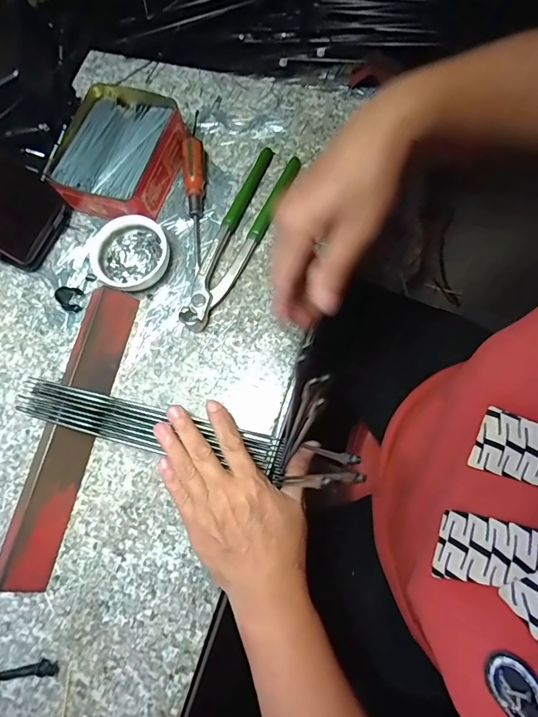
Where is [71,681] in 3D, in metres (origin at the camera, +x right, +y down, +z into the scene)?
(-0.154, 0.251, 0.334)

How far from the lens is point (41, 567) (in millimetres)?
353

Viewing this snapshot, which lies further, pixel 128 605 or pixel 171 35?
pixel 171 35

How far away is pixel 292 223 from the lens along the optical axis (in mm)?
273

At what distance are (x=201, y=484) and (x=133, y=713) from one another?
6.98 inches

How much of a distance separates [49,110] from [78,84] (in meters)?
0.092

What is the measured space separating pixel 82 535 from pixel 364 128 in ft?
1.228

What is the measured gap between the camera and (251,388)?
0.381 meters

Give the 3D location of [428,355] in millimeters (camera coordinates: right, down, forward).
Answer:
(184, -3, 494)

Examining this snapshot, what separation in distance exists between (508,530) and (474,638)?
0.064 m

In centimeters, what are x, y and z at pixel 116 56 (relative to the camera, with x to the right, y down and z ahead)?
(-18.0, -35.7, 50.7)

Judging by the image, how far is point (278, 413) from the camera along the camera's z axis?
0.372 metres

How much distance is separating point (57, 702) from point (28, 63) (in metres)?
0.626

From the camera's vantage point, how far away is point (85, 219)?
44.7 cm

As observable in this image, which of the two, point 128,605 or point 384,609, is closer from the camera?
point 128,605

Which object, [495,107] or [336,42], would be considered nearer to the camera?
[495,107]

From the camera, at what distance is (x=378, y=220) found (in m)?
0.272

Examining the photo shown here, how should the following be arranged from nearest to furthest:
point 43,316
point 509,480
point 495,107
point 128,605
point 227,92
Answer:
1. point 509,480
2. point 495,107
3. point 128,605
4. point 43,316
5. point 227,92

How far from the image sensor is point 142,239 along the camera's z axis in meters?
0.421

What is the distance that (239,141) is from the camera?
45.4 cm

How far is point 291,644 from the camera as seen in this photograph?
0.287 m

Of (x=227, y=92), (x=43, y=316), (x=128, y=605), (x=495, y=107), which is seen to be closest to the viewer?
(x=495, y=107)

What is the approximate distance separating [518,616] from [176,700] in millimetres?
258
